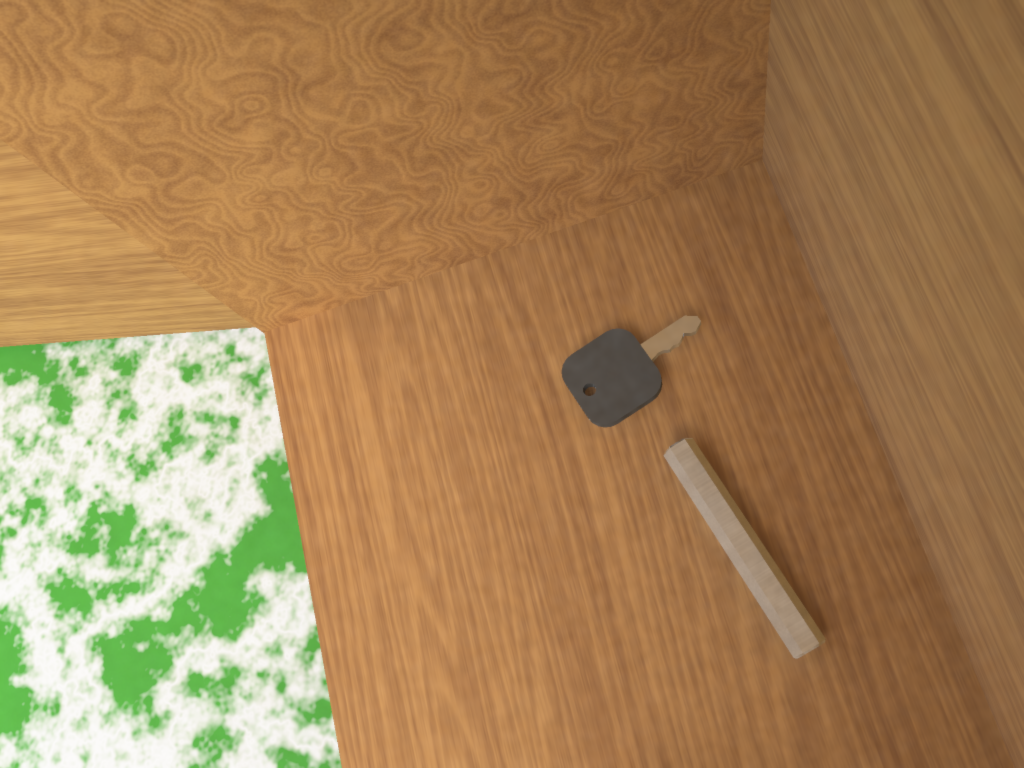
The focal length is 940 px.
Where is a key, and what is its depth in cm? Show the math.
Location: (621, 371)
Edge pixels: (577, 400), (700, 320)
Apparent size = √((700 − 577)² + (400 − 320)²) = 147 px
True size ≈ 4.4 cm
Distance from the camera = focal length × true size ÷ apparent size = 940 × 4.4 ÷ 147 = 28.1 cm
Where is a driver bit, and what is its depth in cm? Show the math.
Location: (744, 548)
Edge pixels: (676, 442), (811, 650)
Apparent size = √((811 − 676)² + (650 − 442)²) = 248 px
True size ≈ 6.5 cm
Distance from the camera = focal length × true size ÷ apparent size = 940 × 6.5 ÷ 248 = 24.6 cm
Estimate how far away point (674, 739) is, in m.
0.251
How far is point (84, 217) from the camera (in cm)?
25.3
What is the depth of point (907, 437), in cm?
23.1
